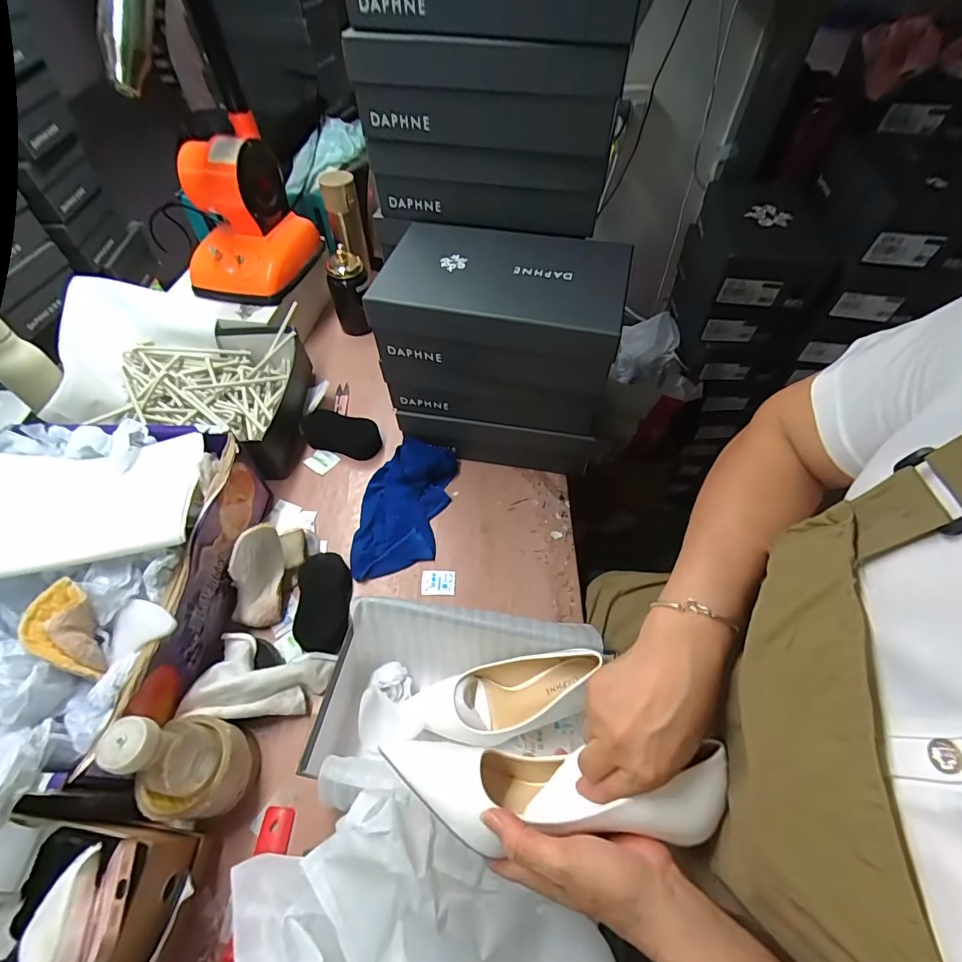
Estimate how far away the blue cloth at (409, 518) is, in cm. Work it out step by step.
Opposite edges: (412, 438), (373, 579)
True span parallel to the image plane ≈ 21.9 cm
Span in pixels = √((412 − 373)² + (579 − 438)²) = 146 px
Focal length ≈ 460 px
Distance = focal length × true span ÷ span in pixels = 460 × 21.9 ÷ 146 = 69.0 cm
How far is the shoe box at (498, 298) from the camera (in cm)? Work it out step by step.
Opposite edges: (364, 296), (622, 322)
True span parallel to the image plane ≈ 33.6 cm
Span in pixels = √((622 − 364)² + (322 − 296)²) = 259 px
Distance = focal length × true span ÷ span in pixels = 460 × 33.6 ÷ 259 = 59.7 cm
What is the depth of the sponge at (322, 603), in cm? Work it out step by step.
Opposite edges: (329, 552), (319, 653)
True span parallel to the image plane ≈ 13.4 cm
Span in pixels = √((329 − 319)² + (653 − 552)²) = 101 px
Distance = focal length × true span ÷ span in pixels = 460 × 13.4 ÷ 101 = 61.0 cm
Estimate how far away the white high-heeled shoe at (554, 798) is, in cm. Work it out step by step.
Opposite edges: (388, 764), (727, 764)
True span parallel to the image plane ≈ 25.0 cm
Span in pixels = 727 − 388 = 339 px
Distance = focal length × true span ÷ span in pixels = 460 × 25.0 ÷ 339 = 33.9 cm
